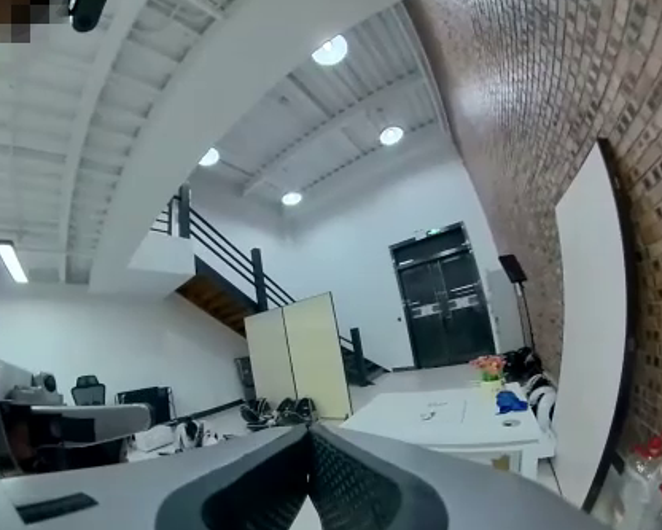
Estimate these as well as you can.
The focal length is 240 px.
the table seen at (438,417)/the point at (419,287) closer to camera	the table seen at (438,417)
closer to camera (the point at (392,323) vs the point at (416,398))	the point at (416,398)
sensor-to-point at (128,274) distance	2.72 m
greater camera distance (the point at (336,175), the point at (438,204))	the point at (336,175)
